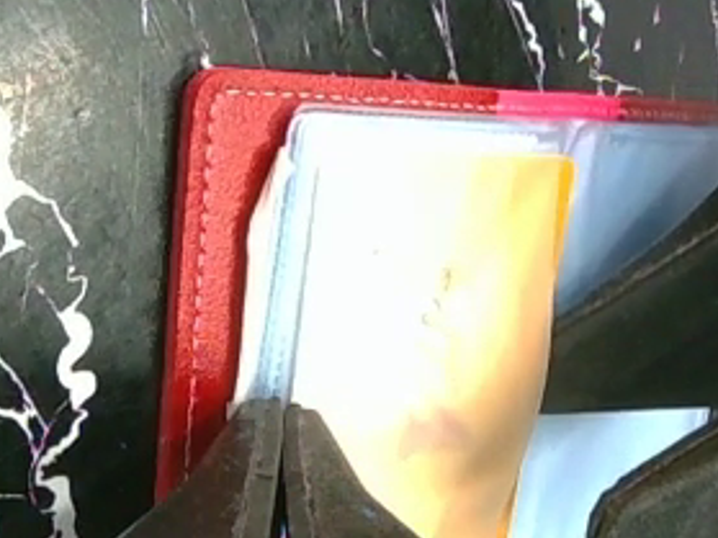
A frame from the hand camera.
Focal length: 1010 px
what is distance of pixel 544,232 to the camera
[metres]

0.172 m

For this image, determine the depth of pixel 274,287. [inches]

5.7 in

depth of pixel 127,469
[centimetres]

13.9 cm

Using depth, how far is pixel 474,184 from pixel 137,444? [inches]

2.6 in

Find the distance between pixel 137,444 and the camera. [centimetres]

14.0 cm

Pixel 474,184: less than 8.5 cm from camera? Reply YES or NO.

NO

